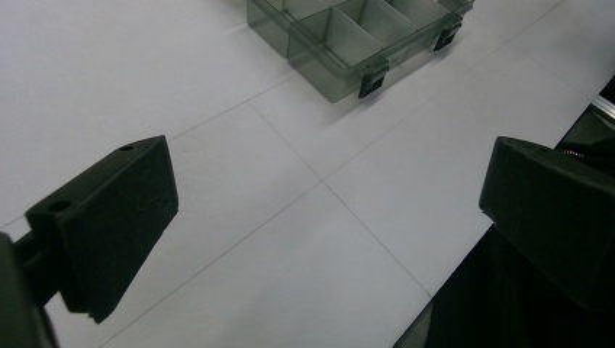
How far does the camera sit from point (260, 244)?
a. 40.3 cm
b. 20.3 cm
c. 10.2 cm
b. 20.3 cm
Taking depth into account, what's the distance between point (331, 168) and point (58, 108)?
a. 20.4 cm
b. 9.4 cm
a. 20.4 cm
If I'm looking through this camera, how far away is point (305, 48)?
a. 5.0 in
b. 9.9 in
b. 9.9 in
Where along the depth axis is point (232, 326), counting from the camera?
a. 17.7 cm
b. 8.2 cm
a. 17.7 cm
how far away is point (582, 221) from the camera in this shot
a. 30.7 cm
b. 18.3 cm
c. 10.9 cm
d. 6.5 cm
d. 6.5 cm
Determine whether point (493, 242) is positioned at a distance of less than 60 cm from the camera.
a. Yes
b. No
a. Yes
